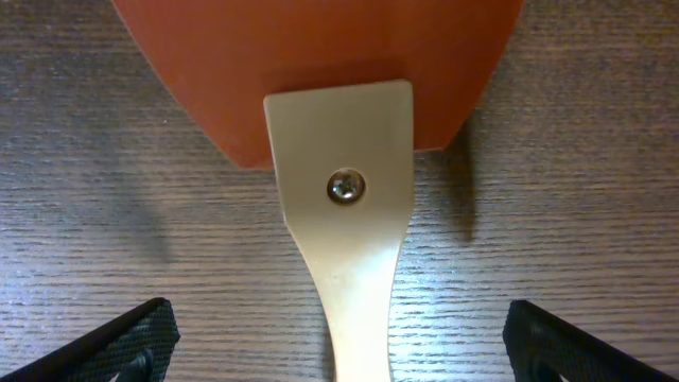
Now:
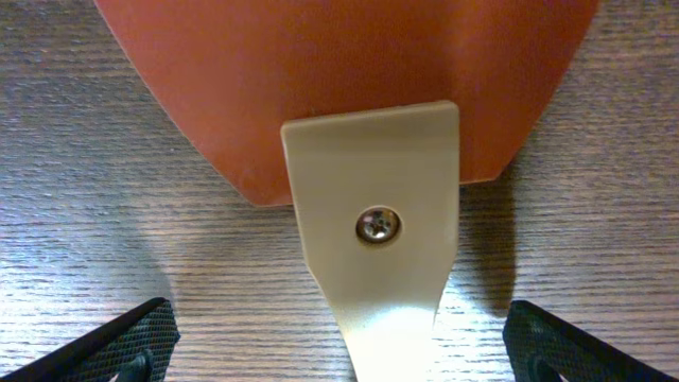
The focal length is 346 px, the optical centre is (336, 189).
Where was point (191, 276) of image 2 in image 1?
[180, 238]
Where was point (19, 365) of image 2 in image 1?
[12, 326]
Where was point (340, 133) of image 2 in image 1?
[314, 104]
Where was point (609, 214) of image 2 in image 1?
[543, 185]
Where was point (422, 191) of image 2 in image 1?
[383, 156]
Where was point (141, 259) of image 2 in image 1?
[133, 223]
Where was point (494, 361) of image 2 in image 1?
[451, 317]
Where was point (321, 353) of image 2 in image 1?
[298, 311]
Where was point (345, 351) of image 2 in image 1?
[319, 309]
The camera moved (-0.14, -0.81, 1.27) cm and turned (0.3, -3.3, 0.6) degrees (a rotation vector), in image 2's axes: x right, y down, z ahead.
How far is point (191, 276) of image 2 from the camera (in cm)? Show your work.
Same point in image 1: (180, 238)
Lens distortion: small
Without the rotation = (180, 238) rotated by (-0.3, 3.3, -0.6) degrees = (204, 240)
Parallax in y = 240 - 276 = -36 px
Pixels from centre = 240 - 189 = 51 px
Depth = (focal length × move down - pixels from centre × move ahead) / parallax = (346 × (-0.81) - 51 × 1.27) / (-36) = (-280.26 - 64.77) / (-36) = -345.03 / (-36) = 9.6 cm
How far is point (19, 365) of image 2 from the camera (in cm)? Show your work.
Same point in image 1: (12, 326)
Lens distortion: small
Without the rotation = (12, 326) rotated by (-0.3, 3.3, -0.6) degrees = (48, 324)
Parallax in y = 324 - 365 = -41 px
Pixels from centre = 324 - 189 = 135 px
Depth = (focal length × move down - pixels from centre × move ahead) / parallax = (346 × (-0.81) - 135 × 1.27) / (-41) = (-280.26 - 171.45) / (-41) = -451.71 / (-41) = 11.0 cm
